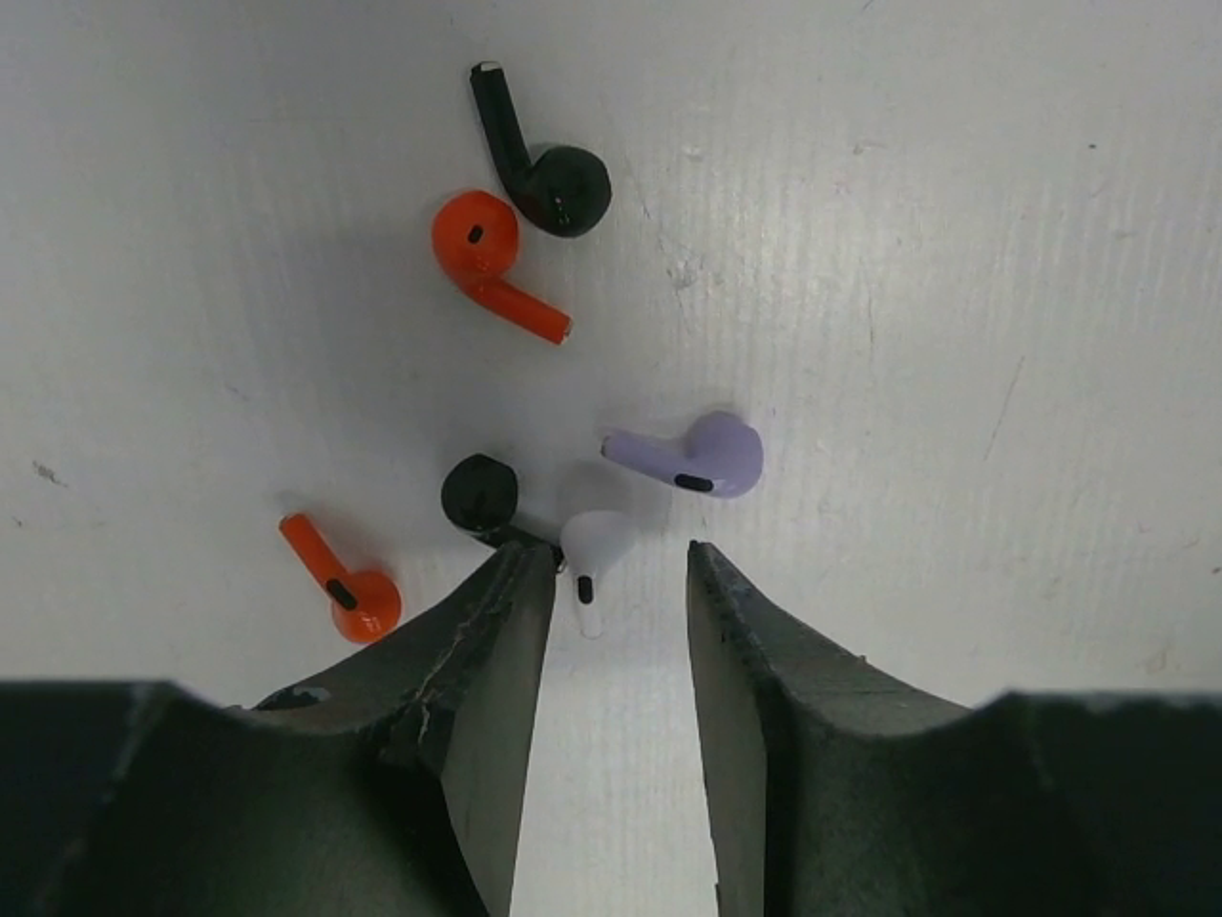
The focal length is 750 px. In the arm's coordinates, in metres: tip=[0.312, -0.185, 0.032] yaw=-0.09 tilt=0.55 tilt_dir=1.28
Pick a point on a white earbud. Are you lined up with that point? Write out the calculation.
White earbud: at (594, 551)
Going straight down, the gripper lands at: (604, 522)
Error right in the image ≈ -0.002 m
Error up in the image ≈ -0.007 m
Image right, in the arm's axes = (cos(yaw), sin(yaw)) = (cos(-0.09), sin(-0.09)) = (0.996, -0.090)
Image up, in the arm's axes = (-sin(yaw), cos(yaw)) = (0.090, 0.996)
Move = error right × image right + error up × image up = -0.002 × (0.996, -0.090) + (-0.007) × (0.090, 0.996) = (-0.003, -0.007) m
Target = tip + move = (0.312, -0.185) + (-0.003, -0.007) = (0.309, -0.192) m
Length of the move = √((-0.003)² + (-0.007)²) = 0.008 m
Lined up (within 0.02 m)? 0.008 < 0.02, so yes
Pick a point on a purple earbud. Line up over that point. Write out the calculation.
Purple earbud: at (692, 457)
Going straight down, the gripper lands at: (604, 522)
Error right in the image ≈ 0.018 m
Error up in the image ≈ 0.017 m
Image right, in the arm's axes = (cos(yaw), sin(yaw)) = (cos(-0.09), sin(-0.09)) = (0.996, -0.090)
Image up, in the arm's axes = (-sin(yaw), cos(yaw)) = (0.090, 0.996)
Move = error right × image right + error up × image up = 0.018 × (0.996, -0.090) + 0.017 × (0.090, 0.996) = (0.019, 0.015) m
Target = tip + move = (0.312, -0.185) + (0.019, 0.015) = (0.331, -0.170) m
Length of the move = √(0.019² + 0.015²) = 0.024 m
Lined up before the move (within 0.02 m)? 0.024 ≥ 0.02, so no
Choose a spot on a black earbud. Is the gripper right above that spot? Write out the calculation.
Black earbud: at (482, 493)
Going straight down, the gripper lands at: (604, 522)
Error right in the image ≈ -0.026 m
Error up in the image ≈ 0.009 m
Image right, in the arm's axes = (cos(yaw), sin(yaw)) = (cos(-0.09), sin(-0.09)) = (0.996, -0.090)
Image up, in the arm's axes = (-sin(yaw), cos(yaw)) = (0.090, 0.996)
Move = error right × image right + error up × image up = -0.026 × (0.996, -0.090) + 0.009 × (0.090, 0.996) = (-0.025, 0.011) m
Target = tip + move = (0.312, -0.185) + (-0.025, 0.011) = (0.287, -0.174) m
Length of the move = √((-0.025)² + 0.011²) = 0.027 m
Lined up (within 0.02 m)? 0.027 ≥ 0.02, so no
